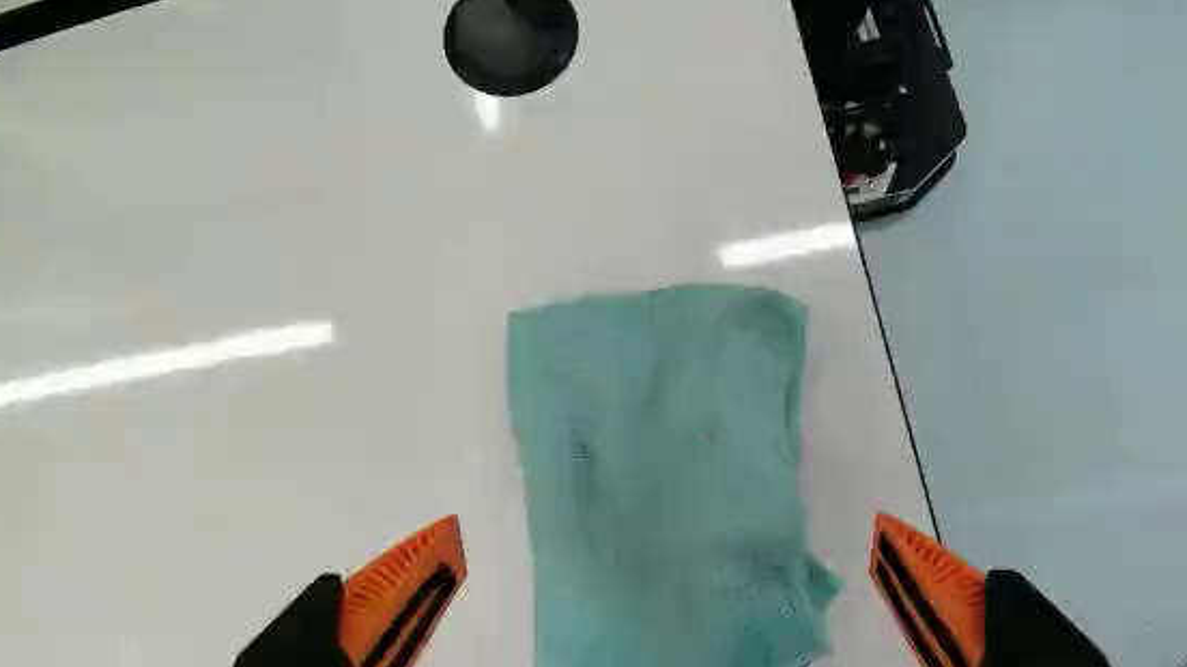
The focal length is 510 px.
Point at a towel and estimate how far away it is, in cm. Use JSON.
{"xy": [663, 502], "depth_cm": 27.4}
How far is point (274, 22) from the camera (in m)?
0.344
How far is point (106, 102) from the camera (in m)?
0.340
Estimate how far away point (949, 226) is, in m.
1.114
